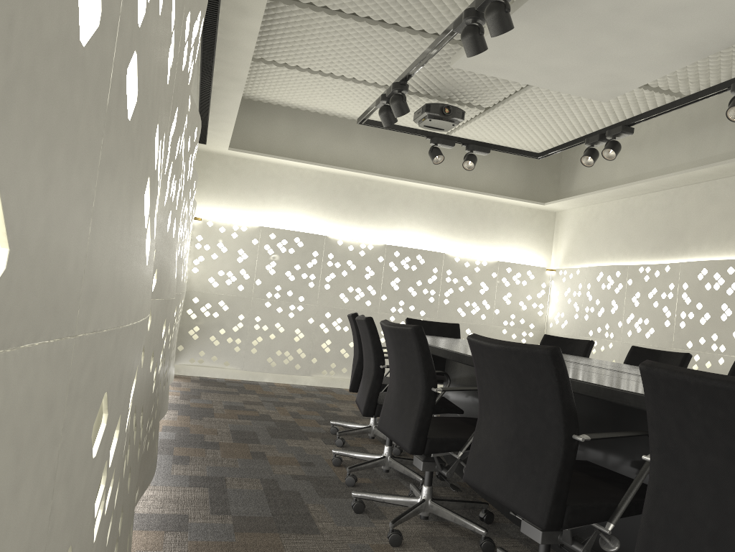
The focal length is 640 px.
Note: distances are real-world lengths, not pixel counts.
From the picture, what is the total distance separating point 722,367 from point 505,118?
2516 millimetres

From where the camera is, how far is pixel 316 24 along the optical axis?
395 cm

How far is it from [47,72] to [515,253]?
257 inches

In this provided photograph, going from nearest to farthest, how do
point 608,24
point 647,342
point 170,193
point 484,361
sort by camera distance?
point 170,193, point 484,361, point 608,24, point 647,342

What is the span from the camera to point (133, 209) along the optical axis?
0.53 meters

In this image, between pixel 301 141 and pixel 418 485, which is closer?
pixel 418 485

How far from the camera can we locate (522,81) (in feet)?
11.7

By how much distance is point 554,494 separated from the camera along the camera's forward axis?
1.55 metres

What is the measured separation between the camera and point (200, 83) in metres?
3.86

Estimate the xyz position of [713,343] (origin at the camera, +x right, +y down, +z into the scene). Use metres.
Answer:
(2.41, 0.47, 4.44)

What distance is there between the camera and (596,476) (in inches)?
72.1

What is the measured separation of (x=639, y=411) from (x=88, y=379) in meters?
1.94

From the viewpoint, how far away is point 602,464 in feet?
7.04

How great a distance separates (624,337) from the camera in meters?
5.31

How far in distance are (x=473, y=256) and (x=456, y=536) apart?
13.7 ft

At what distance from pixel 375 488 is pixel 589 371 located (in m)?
1.09

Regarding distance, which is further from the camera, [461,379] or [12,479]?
[461,379]

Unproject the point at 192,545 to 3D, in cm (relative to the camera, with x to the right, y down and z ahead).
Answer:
(-54, 83, 197)

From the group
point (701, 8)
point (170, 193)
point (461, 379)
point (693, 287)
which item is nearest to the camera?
point (170, 193)

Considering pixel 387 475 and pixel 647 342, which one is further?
pixel 647 342

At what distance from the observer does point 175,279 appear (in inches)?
70.3

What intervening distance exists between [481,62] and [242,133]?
9.99ft

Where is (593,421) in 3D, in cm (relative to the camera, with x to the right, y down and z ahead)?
(78, 50, 221)
